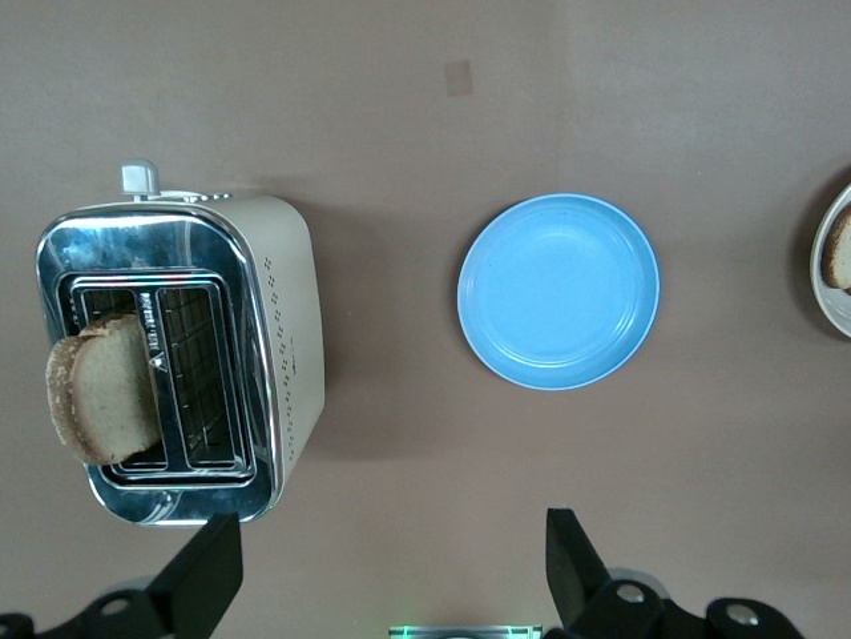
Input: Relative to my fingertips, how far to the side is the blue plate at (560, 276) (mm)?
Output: Approximately 141 mm to the right.
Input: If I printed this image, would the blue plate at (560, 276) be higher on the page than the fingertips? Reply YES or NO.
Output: YES.
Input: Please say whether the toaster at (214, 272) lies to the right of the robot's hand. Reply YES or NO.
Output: NO
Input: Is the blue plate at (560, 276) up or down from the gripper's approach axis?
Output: Move up.
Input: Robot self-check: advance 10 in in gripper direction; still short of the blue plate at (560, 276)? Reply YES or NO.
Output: YES
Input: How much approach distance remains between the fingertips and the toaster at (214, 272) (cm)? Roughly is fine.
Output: Something like 19 cm.
